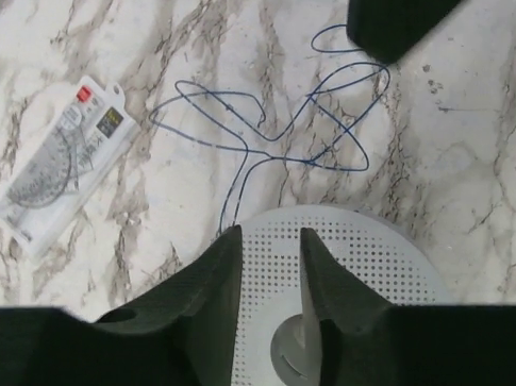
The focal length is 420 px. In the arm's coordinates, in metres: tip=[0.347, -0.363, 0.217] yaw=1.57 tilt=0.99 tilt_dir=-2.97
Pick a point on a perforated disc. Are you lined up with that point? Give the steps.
Perforated disc: at (369, 247)
Spot straight below the gripper: (340, 228)
Offset right in the image ≈ 0.028 m
Offset up in the image ≈ -0.011 m
Image right, in the arm's axes = (cos(yaw), sin(yaw)) = (cos(1.57), sin(1.57)) = (0.001, 1.000)
Image up, in the arm's axes = (-sin(yaw), cos(yaw)) = (-1.000, 0.001)
Move = offset right × image right + offset up × image up = 0.028 × (0.001, 1.000) + (-0.011) × (-1.000, 0.001) = (0.011, 0.028) m
Goal = tip + move = (0.347, -0.363) + (0.011, 0.028) = (0.358, -0.335) m
Distance to move = √(0.011² + 0.028²) = 0.030 m
Lined up (within 0.02 m)? 0.030 ≥ 0.02, so no
